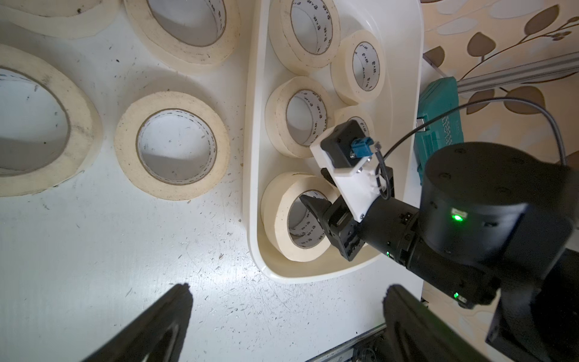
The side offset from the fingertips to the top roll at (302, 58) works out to 2.1 centimetres to the right.
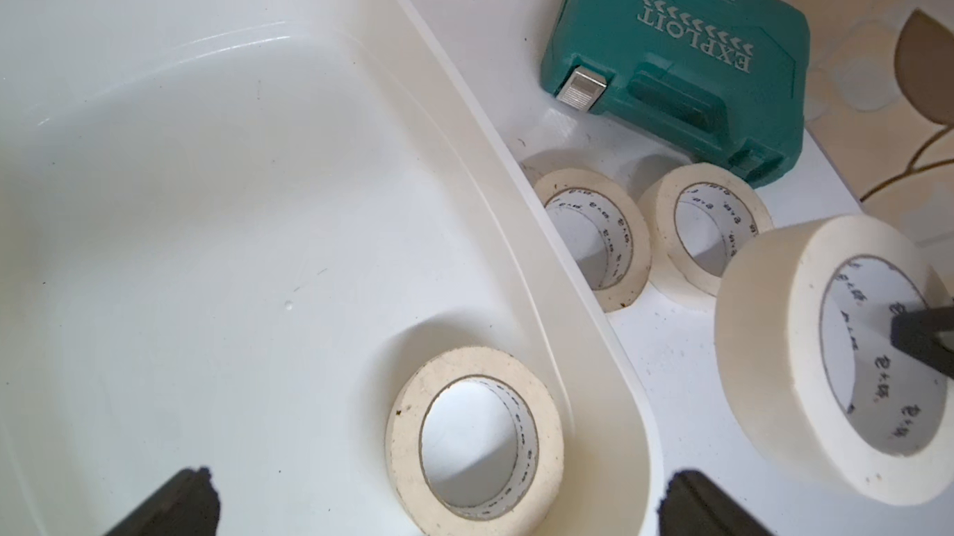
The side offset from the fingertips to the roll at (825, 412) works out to 15.1 centimetres to the right.
